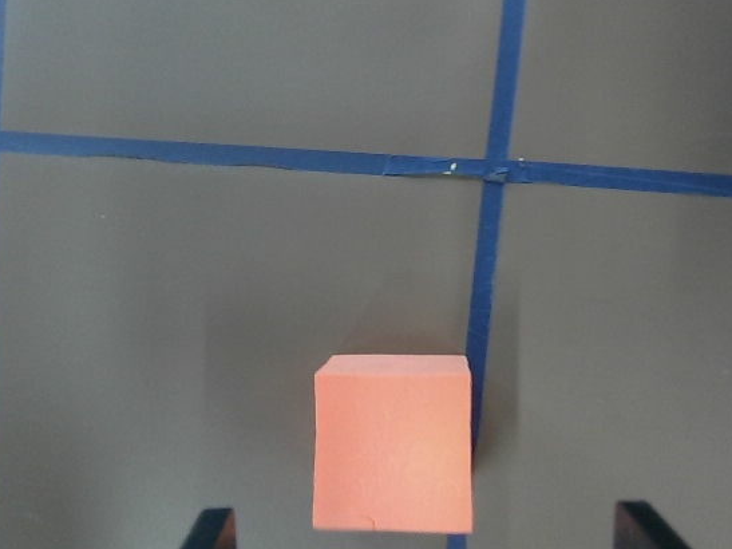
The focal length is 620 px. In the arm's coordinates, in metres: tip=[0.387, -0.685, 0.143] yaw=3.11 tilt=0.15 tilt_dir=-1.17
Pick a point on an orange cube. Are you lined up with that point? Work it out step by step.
Orange cube: pixel (391, 413)
Where the gripper would land: (421, 457)
Error right in the picture ≈ -0.011 m
Error up in the picture ≈ 0.017 m
Picture right, in the arm's axes = (cos(yaw), sin(yaw)) = (cos(3.11), sin(3.11)) = (-1.000, 0.032)
Picture up, in the arm's axes = (-sin(yaw), cos(yaw)) = (-0.032, -1.000)
Move = error right × picture right + error up × picture up = -0.011 × (-1.000, 0.032) + 0.017 × (-0.032, -1.000) = (0.010, -0.017) m
Goal = tip + move = (0.387, -0.685) + (0.010, -0.017) = (0.397, -0.702) m
Length of the move = √(0.010² + (-0.017)²) = 0.01972 m
Lined up (within 0.02 m)? 0.01972 < 0.02, so yes
